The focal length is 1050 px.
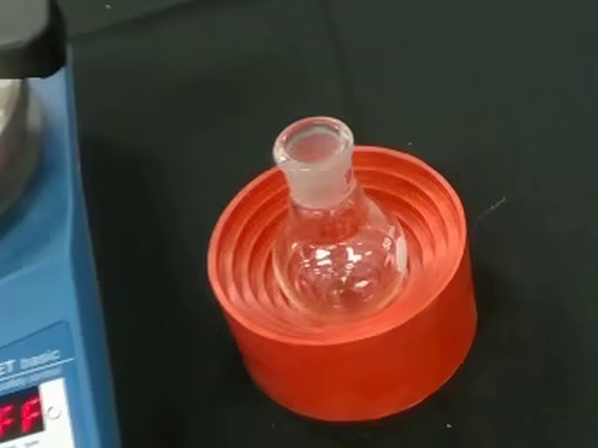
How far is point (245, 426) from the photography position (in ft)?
1.283

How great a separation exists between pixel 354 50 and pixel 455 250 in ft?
0.604

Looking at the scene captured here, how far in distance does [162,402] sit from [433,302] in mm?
118

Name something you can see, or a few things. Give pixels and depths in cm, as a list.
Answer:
- round-bottom flask (338,231): 36.6 cm

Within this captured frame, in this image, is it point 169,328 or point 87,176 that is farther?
point 87,176

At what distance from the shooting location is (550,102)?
0.475 m

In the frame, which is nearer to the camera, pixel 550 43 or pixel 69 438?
pixel 69 438

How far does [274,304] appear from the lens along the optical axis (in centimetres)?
38.3

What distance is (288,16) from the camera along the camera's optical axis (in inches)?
21.79

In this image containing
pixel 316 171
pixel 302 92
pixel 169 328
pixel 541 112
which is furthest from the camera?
pixel 302 92

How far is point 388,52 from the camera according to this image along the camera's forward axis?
1.703 ft

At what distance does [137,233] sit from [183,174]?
39 millimetres

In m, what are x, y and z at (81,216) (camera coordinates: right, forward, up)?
(-0.086, 0.414, 0.003)

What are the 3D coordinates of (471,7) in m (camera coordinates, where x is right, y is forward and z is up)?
(0.085, 0.529, 0.107)

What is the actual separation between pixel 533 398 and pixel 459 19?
21.9 cm

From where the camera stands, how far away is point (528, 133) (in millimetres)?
464

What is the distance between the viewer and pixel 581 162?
447 mm

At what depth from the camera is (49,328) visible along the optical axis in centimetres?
36.8
